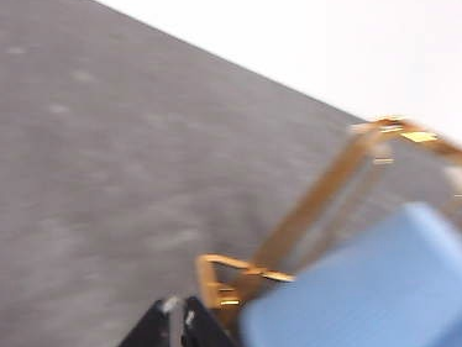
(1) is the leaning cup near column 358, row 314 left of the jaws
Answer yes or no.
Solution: no
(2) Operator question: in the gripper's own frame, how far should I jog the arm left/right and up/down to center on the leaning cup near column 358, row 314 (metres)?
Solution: right by 0.090, then down by 0.090
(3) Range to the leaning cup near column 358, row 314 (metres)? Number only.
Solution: 0.281
